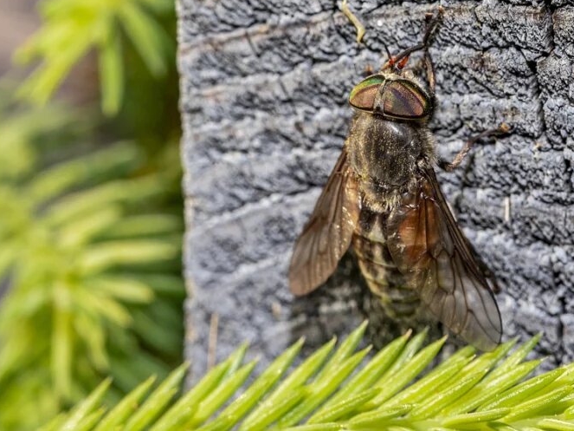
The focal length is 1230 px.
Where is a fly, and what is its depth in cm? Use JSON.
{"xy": [398, 211], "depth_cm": 9.4}
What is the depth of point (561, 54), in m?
0.077
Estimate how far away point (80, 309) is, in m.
0.109
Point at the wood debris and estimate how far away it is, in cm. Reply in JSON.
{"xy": [352, 19], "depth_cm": 8.2}
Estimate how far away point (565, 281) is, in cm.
8.3
